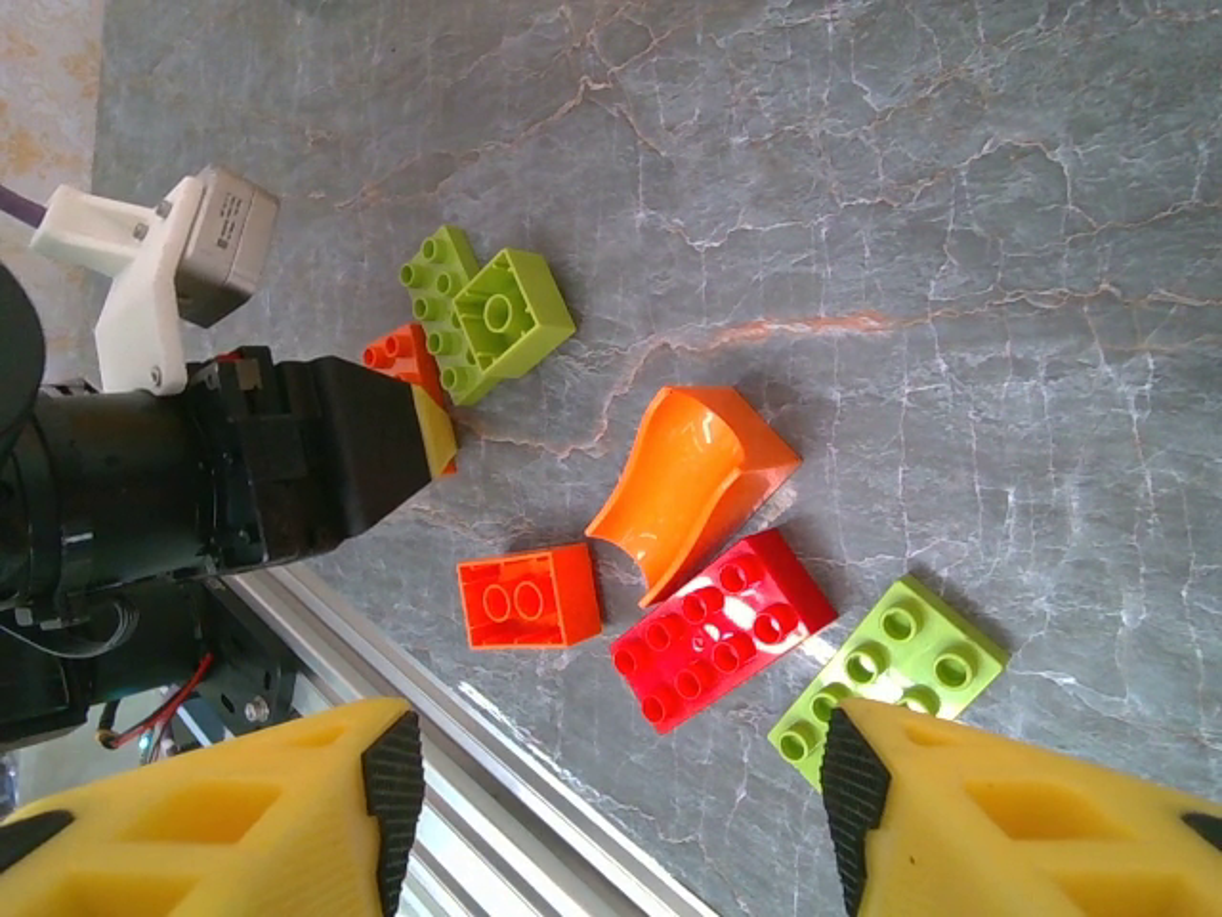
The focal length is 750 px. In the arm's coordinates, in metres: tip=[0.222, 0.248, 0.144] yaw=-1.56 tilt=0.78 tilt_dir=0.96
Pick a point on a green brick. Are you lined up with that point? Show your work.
Green brick: at (913, 654)
Where the gripper would land, going straight down: (926, 574)
Error right in the image: about -0.001 m
Error up in the image: about -0.019 m
Image right, in the arm's axes = (cos(yaw), sin(yaw)) = (cos(-1.56), sin(-1.56)) = (0.011, -1.000)
Image up, in the arm's axes = (-sin(yaw), cos(yaw)) = (1.000, 0.011)
Move = error right * image right + error up * image up = -0.001 * (0.011, -1.000) + (-0.019) * (1.000, 0.011) = (-0.019, 0.001) m
Target = tip + move = (0.222, 0.248) + (-0.019, 0.001) = (0.203, 0.249) m
Length of the move = sqrt((-0.019)^2 + 0.001^2) = 0.019 m
Lined up (within 0.02 m)? 0.019 < 0.02, so yes
